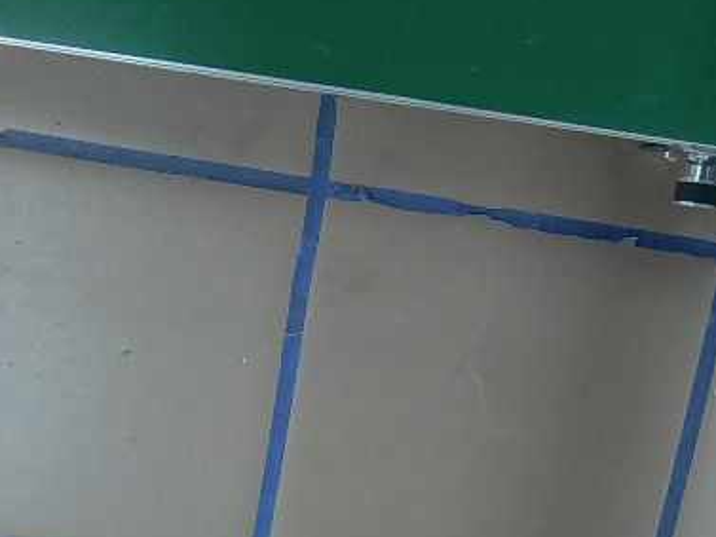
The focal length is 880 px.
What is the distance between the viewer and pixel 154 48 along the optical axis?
0.415 meters

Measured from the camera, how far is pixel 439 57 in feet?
1.382

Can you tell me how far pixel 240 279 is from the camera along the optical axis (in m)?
0.503

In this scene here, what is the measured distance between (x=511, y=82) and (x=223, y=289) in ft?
0.640

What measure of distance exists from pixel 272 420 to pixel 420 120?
19.1cm

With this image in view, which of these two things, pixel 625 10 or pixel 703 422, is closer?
pixel 625 10

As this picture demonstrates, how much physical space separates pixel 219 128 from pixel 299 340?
12.7 centimetres

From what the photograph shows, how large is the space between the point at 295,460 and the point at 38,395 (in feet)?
0.507

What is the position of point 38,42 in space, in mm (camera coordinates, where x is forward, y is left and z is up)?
(413, 148, 105)

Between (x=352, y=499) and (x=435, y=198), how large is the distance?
0.184 meters

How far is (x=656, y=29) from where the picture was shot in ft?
1.396

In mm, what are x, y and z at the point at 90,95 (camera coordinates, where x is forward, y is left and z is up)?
(489, 147, 95)

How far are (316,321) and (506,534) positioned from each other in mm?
173

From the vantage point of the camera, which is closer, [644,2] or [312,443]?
[644,2]

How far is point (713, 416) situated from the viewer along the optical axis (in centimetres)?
52.2

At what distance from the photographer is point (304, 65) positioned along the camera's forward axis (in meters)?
0.418

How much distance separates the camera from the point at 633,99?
427 mm

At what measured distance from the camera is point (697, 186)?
1.512 feet

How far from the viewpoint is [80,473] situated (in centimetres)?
51.0

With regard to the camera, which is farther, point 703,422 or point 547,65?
point 703,422

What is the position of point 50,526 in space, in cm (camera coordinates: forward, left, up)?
(51.3, 18.4, -15.5)
